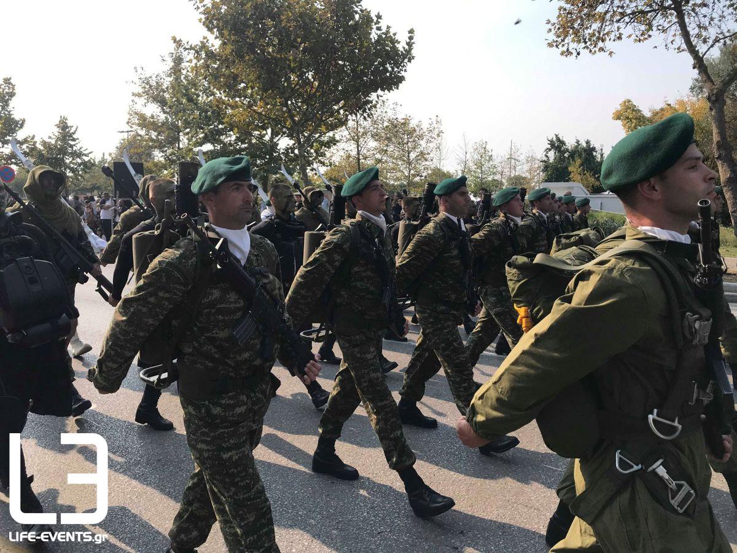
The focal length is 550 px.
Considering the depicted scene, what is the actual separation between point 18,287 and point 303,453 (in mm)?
2269

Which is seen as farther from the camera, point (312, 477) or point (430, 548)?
point (312, 477)

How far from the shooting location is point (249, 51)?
52.8 feet

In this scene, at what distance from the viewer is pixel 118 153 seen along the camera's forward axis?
59.4m

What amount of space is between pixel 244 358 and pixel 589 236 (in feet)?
6.92

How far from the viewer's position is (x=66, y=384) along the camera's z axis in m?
3.44

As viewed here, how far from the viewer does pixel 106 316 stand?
8.73 m

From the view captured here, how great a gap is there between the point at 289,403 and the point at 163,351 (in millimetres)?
2900

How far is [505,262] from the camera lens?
5.46 metres

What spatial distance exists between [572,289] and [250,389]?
1548 mm

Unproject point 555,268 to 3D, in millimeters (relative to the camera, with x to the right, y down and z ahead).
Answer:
(576, -26, 1694)

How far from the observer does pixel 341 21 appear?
16141mm

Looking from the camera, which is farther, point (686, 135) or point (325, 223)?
point (325, 223)

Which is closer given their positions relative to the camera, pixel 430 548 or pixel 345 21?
pixel 430 548

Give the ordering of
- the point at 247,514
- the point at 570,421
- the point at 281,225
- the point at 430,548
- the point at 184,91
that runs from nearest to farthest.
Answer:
the point at 570,421 → the point at 247,514 → the point at 430,548 → the point at 281,225 → the point at 184,91

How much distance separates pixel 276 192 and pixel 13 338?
365cm

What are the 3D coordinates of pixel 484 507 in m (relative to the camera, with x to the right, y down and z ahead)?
(0.72, 1.42, 3.38)

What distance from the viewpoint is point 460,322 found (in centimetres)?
438

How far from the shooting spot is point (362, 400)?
11.8ft

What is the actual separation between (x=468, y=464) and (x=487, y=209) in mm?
5532

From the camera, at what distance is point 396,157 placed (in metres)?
28.1

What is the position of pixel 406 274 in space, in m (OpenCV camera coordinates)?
(0.30, -0.01, 4.37)

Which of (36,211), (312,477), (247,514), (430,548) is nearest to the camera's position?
(247,514)
